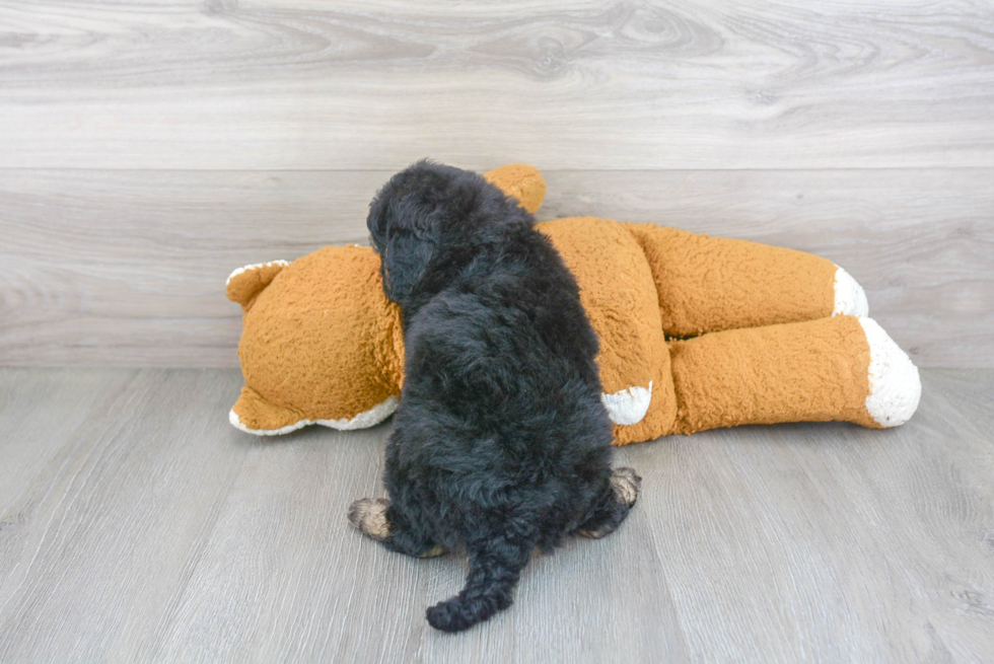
The camera depth at pixel column 914, row 55 is 722 millimeters.
The camera depth at the brown teddy bear at column 638, row 311 is 690 millimeters.
The camera depth at the black puppy at column 487, row 391 is 549 millimeters.
The camera depth at pixel column 336, row 483 is 686 millimeters.
